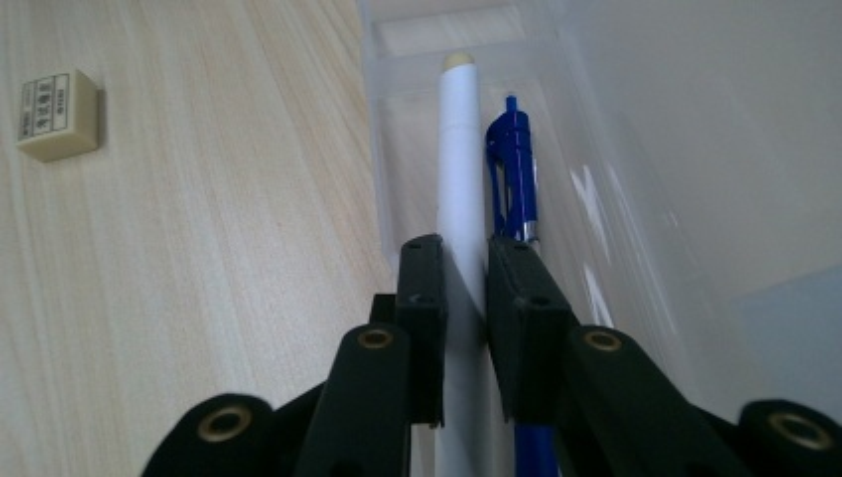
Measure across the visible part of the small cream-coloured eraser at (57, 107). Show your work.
Real size ≈ 3.3 cm
Edge pixels: (57, 74), (57, 158)
Size in the image = 158 - 74 = 84 px
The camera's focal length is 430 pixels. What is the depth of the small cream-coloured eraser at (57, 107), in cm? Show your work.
Distance = focal length · real size / size in the image = 430 · 3.3 / 84 = 16.9 cm
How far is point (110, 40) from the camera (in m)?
0.19
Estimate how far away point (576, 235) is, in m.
0.15
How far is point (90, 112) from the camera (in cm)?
17.1
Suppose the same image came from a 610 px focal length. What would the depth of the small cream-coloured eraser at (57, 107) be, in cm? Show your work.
Distance = focal length · real size / size in the image = 610 · 3.3 / 84 = 24.0 cm
